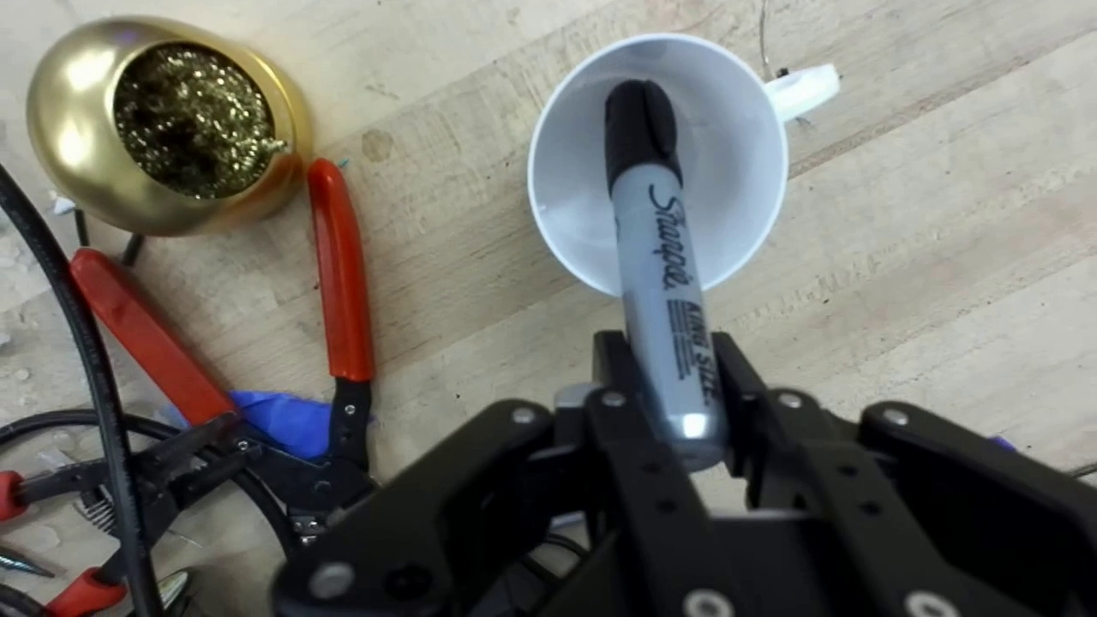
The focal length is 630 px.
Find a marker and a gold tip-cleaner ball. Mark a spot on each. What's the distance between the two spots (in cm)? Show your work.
Marker: pixel (664, 249), depth ≈ 16.9 cm
Gold tip-cleaner ball: pixel (86, 128), depth ≈ 17.2 cm
Offset across the image ≈ 16.1 cm
Depth offset = 17.2 - 16.9 = 0.3 cm
Total distance = √(offset across the image² + depth offset²) = √(16.1² + 0.3²) = 16.1 cm
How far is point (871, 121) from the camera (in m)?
0.256
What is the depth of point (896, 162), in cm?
26.1
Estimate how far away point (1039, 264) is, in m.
0.278
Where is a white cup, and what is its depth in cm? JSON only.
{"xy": [737, 163], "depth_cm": 19.3}
